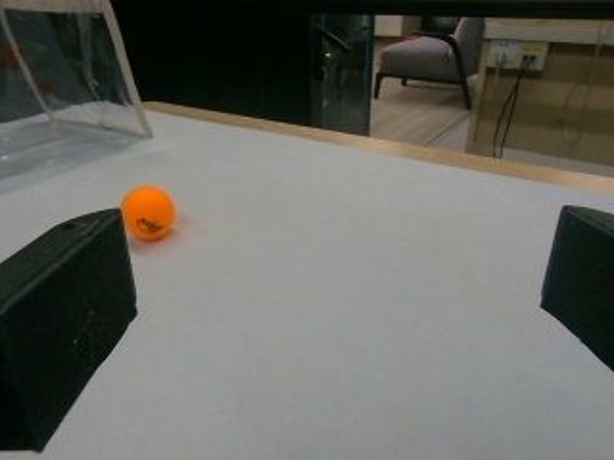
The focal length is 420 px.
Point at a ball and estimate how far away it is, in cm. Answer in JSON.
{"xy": [148, 211], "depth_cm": 30.2}
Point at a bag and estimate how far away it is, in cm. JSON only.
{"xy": [8, 106], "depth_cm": 49.5}
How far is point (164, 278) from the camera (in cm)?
27.7
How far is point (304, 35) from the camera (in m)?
1.491
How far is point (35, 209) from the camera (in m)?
0.371
